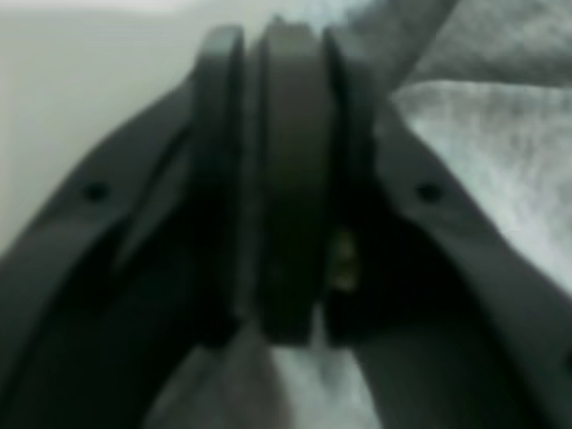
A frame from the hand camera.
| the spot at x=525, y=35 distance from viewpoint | 12.9 cm. |
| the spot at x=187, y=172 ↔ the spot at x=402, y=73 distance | 5.6 cm. |
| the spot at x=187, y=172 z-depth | 9.0 cm. |
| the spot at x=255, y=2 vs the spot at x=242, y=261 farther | The spot at x=255, y=2. |
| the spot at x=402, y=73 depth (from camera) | 13.1 cm. |
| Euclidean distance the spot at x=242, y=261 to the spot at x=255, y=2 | 4.7 cm. |
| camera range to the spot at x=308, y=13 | 12.6 cm. |
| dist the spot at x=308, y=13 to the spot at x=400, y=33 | 1.7 cm. |
